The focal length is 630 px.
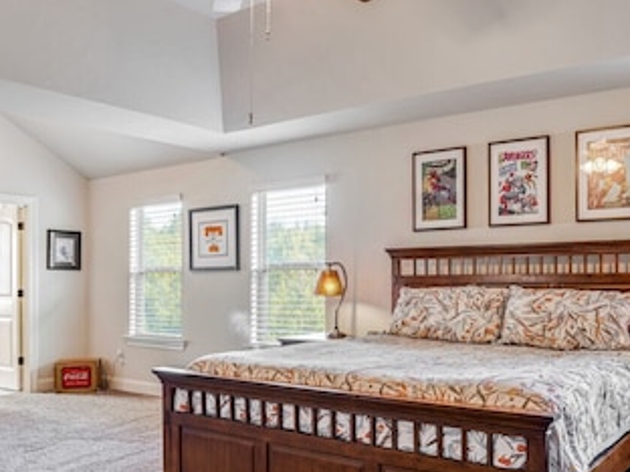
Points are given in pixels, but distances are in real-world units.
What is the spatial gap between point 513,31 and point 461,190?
139cm

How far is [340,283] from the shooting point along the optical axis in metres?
5.37

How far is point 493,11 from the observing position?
12.6 ft

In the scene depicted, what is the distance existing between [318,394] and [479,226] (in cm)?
255

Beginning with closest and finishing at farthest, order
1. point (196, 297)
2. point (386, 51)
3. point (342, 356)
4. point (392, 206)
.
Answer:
point (342, 356)
point (386, 51)
point (392, 206)
point (196, 297)

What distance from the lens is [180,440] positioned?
3.35 meters

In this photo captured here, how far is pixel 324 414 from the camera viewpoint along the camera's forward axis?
272 cm

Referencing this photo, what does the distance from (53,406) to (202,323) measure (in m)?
1.67

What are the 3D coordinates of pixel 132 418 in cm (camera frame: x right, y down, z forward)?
(-165, 170, 603)

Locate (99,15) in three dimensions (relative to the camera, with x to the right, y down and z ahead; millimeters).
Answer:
(-1392, -1453, 4586)

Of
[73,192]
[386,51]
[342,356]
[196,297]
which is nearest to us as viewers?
[342,356]

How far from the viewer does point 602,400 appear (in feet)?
8.45

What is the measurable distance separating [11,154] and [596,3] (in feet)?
21.8

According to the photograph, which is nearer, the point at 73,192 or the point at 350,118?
the point at 350,118

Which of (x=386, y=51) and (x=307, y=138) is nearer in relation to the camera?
(x=386, y=51)

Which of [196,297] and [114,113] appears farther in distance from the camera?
[196,297]

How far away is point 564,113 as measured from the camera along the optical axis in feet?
14.4

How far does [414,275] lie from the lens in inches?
199

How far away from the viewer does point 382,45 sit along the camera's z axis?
4.40 metres

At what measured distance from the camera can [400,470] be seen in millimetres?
2431

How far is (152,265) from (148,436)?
109 inches

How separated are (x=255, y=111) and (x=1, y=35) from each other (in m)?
1.82

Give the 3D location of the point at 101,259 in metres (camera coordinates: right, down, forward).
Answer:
(-2.58, 0.32, 8.29)
